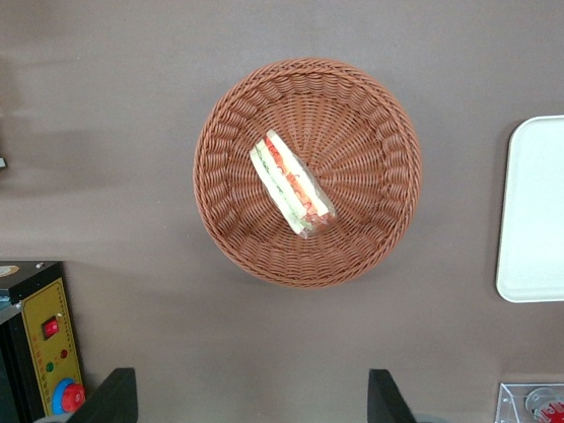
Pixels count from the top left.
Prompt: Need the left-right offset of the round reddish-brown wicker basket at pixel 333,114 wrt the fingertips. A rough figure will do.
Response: right 8 cm

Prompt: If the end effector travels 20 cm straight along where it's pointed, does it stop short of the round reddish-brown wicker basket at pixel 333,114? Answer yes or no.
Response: yes

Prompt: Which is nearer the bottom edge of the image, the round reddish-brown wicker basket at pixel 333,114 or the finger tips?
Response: the finger tips

